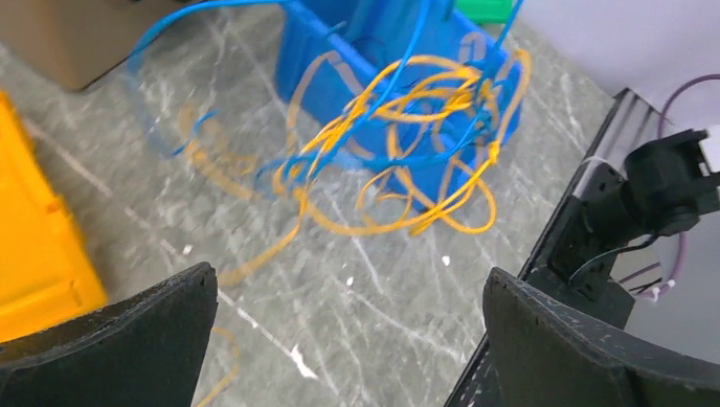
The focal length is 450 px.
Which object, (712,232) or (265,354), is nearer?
(265,354)

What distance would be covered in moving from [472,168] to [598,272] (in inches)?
7.46

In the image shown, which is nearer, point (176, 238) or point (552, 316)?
point (552, 316)

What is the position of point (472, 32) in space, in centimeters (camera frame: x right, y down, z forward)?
(11.2, -16.9, 45.2)

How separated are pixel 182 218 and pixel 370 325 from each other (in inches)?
7.44

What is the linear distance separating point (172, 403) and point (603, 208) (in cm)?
50.8

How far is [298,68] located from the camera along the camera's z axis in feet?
1.404

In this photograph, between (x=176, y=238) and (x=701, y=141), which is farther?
(x=701, y=141)

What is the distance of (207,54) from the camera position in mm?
474

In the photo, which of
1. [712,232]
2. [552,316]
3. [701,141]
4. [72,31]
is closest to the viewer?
[552,316]

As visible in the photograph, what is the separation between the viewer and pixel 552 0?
69.1cm

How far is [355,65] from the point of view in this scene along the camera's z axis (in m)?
0.381

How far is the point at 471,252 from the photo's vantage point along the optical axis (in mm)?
470

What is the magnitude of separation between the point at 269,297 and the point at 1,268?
194 mm

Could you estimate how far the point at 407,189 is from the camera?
46.3cm

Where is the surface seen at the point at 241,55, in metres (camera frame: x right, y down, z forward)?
(-0.126, -0.156, 0.487)

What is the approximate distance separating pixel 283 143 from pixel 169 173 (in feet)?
0.363

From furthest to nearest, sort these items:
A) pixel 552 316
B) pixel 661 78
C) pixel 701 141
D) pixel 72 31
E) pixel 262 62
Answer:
pixel 661 78 → pixel 262 62 → pixel 701 141 → pixel 72 31 → pixel 552 316

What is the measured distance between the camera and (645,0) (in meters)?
0.618

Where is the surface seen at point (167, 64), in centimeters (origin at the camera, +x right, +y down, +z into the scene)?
(-18.9, -13.7, 45.3)

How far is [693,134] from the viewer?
0.415 meters

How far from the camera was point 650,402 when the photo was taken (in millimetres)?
59

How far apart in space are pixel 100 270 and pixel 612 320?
504 millimetres
